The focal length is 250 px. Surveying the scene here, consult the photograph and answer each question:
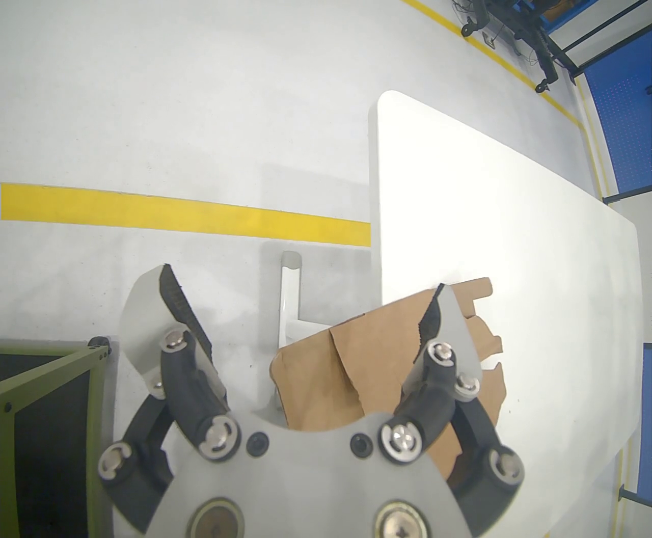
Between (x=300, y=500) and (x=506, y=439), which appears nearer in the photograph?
(x=300, y=500)

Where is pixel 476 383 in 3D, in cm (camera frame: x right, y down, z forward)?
(5.5, 3.7, 7.9)

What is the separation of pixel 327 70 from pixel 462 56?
1.149 m

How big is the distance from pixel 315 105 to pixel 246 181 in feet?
1.494

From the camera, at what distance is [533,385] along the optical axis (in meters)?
0.298

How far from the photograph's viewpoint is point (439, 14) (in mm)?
1439

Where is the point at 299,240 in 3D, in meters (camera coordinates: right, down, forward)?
(-0.044, -0.113, 0.856)

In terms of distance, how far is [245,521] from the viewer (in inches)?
1.75

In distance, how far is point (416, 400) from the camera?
0.223 ft

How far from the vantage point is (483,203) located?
0.281 metres

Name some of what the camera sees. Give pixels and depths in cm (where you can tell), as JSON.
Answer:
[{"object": "dark green cart", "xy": [45, 403]}, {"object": "carton", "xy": [356, 366], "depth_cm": 18.1}]

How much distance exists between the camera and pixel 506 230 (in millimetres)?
298

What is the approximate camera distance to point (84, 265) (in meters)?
0.611

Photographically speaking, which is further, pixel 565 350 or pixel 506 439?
pixel 565 350

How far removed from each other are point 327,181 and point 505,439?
2.877 feet

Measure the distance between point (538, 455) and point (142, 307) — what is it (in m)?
0.488

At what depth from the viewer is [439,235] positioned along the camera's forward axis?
0.804 feet

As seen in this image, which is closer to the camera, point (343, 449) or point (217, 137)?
point (343, 449)
